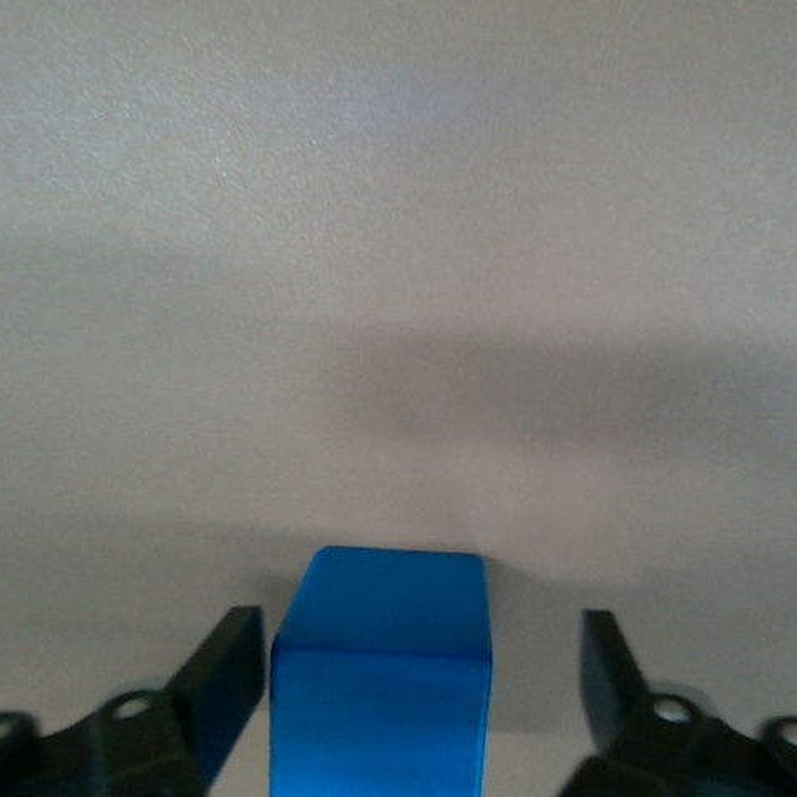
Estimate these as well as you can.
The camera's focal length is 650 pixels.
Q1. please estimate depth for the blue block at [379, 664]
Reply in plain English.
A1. 137 millimeters, roughly.

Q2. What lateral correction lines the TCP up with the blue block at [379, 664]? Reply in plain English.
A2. 9 millimeters to the left or so.

